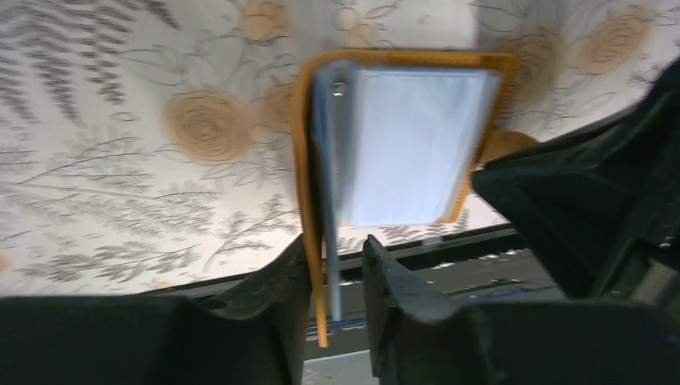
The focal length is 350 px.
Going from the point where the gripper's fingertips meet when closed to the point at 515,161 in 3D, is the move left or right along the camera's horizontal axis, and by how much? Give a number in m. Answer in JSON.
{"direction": "right", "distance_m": 0.078}

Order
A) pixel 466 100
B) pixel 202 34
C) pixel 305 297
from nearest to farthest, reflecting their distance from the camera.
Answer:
1. pixel 305 297
2. pixel 202 34
3. pixel 466 100

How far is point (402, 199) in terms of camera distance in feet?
0.619

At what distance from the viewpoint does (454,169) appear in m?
0.180

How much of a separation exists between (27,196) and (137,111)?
85 millimetres

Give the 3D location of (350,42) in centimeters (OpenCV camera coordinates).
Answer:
(0.4, -6.3, 14.2)

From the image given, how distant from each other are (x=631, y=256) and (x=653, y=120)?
0.140 ft

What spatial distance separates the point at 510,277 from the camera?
282 millimetres

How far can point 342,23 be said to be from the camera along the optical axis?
136 mm

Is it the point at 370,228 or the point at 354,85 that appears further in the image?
the point at 370,228

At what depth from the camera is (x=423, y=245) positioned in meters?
0.243

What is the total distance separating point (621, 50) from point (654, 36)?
14 millimetres

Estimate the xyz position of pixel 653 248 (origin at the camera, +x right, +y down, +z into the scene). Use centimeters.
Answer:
(8.7, 1.5, 9.5)

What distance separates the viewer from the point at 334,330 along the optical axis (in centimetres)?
30.7

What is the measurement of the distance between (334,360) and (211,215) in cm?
22.9

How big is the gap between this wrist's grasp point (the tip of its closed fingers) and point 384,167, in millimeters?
47

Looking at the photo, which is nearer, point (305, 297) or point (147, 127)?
point (305, 297)

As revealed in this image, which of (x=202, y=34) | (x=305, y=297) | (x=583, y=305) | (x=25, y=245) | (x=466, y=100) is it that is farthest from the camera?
(x=25, y=245)

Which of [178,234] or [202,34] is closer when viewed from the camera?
[202,34]

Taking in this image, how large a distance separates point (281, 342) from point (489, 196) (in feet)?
0.423

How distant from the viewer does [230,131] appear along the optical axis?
16.4 cm

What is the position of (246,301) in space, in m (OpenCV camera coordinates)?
(-0.020, 0.023, 0.073)

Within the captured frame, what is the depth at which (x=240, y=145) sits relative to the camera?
170mm

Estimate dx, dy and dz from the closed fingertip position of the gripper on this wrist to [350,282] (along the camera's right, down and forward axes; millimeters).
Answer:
(9, 47, 114)

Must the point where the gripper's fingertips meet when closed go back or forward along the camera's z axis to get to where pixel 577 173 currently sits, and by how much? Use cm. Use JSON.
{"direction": "back", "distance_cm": 4.0}

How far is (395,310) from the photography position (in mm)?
68

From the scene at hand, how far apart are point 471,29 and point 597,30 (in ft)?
0.189
